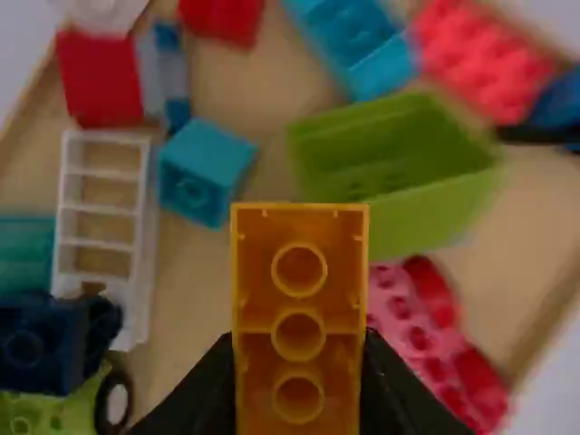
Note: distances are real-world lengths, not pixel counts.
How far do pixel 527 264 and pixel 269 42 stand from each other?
161 millimetres

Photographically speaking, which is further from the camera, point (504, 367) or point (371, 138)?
point (504, 367)

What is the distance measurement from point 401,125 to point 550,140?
6.8 centimetres

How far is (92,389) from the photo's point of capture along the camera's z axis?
0.151m

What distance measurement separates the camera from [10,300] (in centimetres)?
12.6

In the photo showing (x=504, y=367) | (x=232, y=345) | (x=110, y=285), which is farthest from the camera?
(x=504, y=367)

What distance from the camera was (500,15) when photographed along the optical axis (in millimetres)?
153

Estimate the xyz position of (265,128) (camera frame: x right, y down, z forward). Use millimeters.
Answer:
(-15, -43, 166)

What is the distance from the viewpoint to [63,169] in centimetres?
15.4

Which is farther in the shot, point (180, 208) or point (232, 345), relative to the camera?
point (180, 208)

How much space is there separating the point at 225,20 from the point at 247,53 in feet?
0.065

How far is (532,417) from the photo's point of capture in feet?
0.586

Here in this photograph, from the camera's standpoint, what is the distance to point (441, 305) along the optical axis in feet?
0.466

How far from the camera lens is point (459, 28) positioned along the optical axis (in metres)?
0.149

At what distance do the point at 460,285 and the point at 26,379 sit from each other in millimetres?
182

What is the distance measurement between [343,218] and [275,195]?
0.087 metres

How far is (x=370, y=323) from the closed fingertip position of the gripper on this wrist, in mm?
61

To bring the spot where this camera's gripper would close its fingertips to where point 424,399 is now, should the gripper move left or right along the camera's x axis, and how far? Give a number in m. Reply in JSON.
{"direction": "right", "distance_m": 0.021}

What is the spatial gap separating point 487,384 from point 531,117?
117mm

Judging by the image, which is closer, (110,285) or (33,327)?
(33,327)

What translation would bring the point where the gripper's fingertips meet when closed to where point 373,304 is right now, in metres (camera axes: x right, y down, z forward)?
(0.031, 0.000, 0.051)

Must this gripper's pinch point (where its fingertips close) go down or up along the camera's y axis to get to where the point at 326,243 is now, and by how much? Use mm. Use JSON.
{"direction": "up", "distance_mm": 29}

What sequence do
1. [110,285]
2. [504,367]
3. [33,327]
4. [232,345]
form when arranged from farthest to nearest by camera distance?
[504,367], [110,285], [33,327], [232,345]

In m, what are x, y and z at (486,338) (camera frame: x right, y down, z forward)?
(0.092, 0.057, 0.172)

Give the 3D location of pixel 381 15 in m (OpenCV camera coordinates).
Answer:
(0.033, -0.081, 0.138)

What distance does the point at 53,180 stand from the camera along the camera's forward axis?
168mm

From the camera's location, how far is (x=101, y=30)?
141mm
